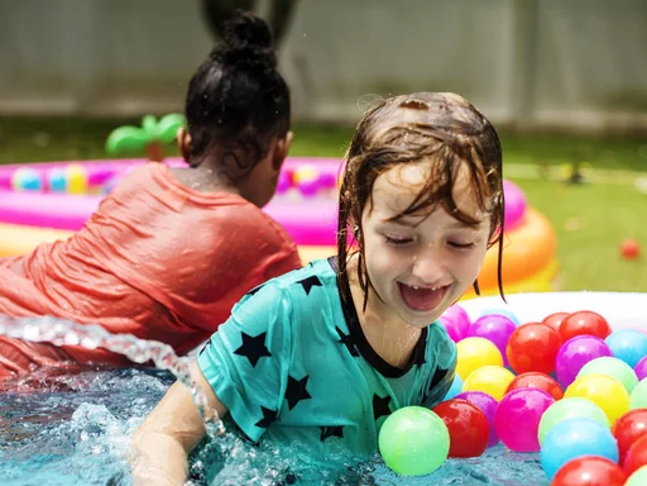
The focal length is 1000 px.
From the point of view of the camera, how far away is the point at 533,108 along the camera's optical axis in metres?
12.9

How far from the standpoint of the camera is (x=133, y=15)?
13.7m

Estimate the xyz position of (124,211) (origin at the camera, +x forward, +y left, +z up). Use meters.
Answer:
(2.86, 0.57, 0.09)

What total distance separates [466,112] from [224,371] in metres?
0.66

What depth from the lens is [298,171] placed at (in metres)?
5.82

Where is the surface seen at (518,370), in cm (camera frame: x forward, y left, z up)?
(290, -56, -37)

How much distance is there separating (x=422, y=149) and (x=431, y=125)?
63 mm

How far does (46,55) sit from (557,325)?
11.8 meters

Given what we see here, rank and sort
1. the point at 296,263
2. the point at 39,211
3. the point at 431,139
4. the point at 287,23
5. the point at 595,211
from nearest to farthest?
the point at 431,139
the point at 296,263
the point at 39,211
the point at 595,211
the point at 287,23

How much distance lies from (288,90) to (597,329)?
1.16 meters

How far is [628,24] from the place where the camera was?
12921 millimetres

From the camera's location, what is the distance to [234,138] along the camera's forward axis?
2.95 meters

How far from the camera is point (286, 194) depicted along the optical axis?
5753mm

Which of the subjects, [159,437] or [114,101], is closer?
[159,437]

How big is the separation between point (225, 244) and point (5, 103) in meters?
11.6

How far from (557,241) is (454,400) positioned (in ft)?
13.9

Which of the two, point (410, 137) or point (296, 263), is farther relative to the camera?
point (296, 263)

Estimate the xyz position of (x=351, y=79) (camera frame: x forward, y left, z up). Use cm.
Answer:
(1341, -38, 220)

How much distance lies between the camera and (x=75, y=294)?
2.78 meters

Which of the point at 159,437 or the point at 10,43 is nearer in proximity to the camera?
the point at 159,437

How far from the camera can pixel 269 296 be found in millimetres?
1918

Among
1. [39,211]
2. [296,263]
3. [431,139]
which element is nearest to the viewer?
[431,139]

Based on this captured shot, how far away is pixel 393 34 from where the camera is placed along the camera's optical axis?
526 inches
